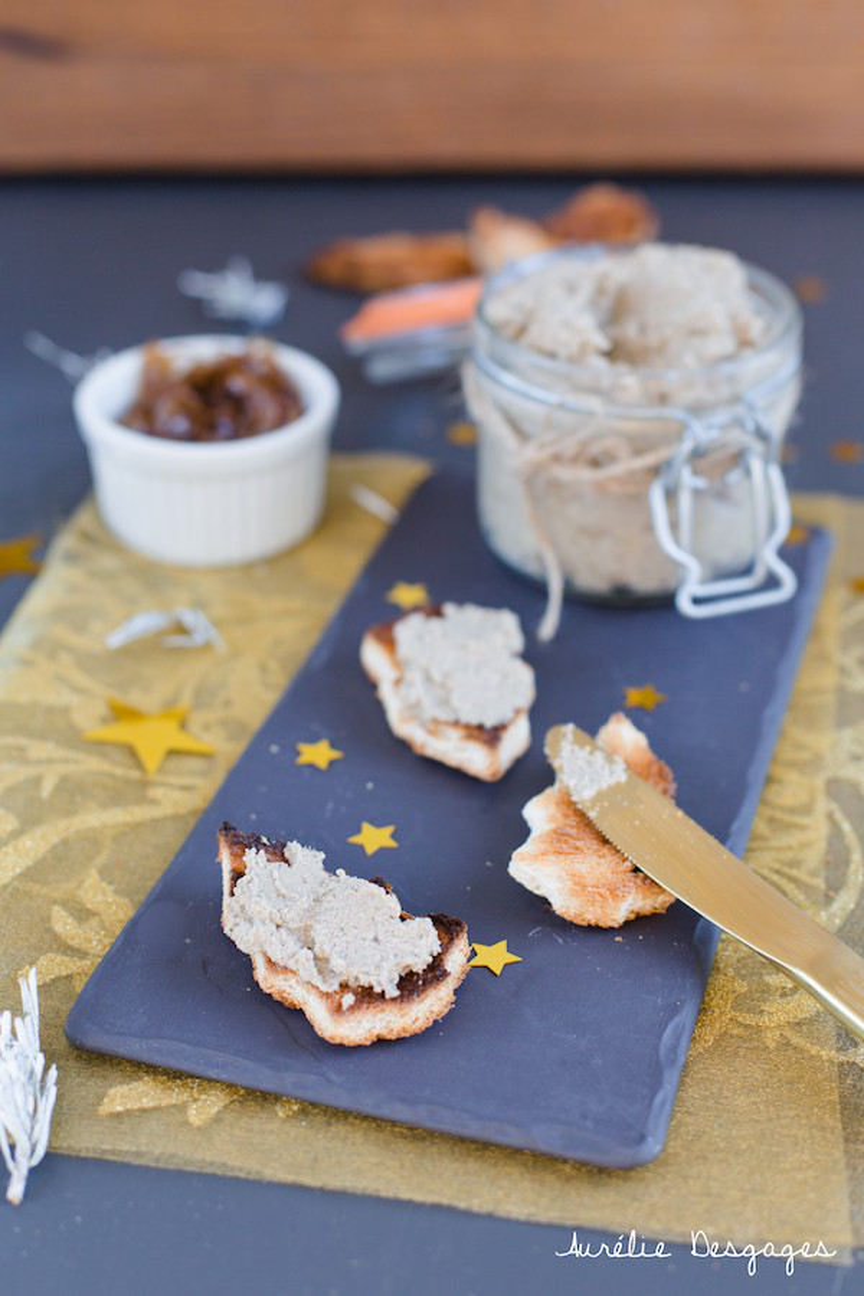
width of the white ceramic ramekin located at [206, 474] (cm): 7
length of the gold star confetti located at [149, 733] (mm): 33
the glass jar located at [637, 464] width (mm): 98
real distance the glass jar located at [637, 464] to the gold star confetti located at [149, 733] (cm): 15
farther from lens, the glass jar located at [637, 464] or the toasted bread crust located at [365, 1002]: glass jar
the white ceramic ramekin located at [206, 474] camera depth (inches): 20
